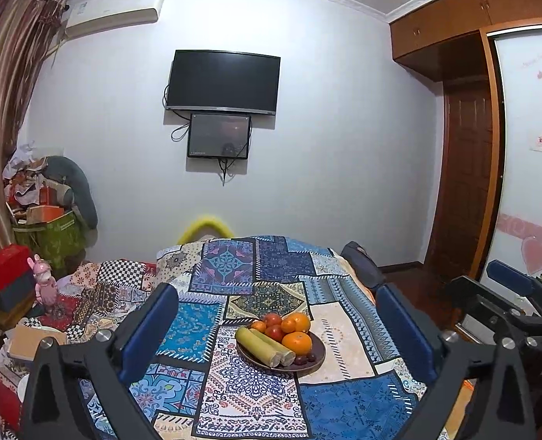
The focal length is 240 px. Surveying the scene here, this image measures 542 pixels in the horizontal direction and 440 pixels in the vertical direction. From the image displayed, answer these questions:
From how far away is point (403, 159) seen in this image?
185.6cm

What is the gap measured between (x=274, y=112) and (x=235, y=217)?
0.770 m

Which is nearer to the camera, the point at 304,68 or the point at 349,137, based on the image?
the point at 304,68

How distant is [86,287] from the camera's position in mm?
809

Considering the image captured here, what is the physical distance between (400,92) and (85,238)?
2.853 meters

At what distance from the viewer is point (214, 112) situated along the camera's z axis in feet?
4.568

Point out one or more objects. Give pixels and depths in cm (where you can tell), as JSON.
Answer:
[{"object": "patchwork tablecloth", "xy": [250, 401], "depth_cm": 31.1}, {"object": "pink toy rabbit", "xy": [44, 285]}, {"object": "wooden door", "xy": [468, 184], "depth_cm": 158.4}, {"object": "dark brown plate", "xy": [309, 364], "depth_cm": 40.9}]

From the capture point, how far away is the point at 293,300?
0.680 meters

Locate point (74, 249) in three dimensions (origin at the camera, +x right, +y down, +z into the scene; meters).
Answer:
(-1.329, 0.205, 1.200)

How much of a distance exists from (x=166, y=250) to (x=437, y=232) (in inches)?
92.20

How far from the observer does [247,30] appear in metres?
1.313

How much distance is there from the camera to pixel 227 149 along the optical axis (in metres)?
1.452

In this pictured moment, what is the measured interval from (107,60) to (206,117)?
0.971 meters

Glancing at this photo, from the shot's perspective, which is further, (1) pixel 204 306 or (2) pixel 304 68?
(2) pixel 304 68

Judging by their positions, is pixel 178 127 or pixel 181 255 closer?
pixel 181 255

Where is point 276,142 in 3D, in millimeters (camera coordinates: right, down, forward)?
(36, -529, 1585)

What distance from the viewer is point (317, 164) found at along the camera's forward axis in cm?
169.1

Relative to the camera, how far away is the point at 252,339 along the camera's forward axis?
16.83 inches
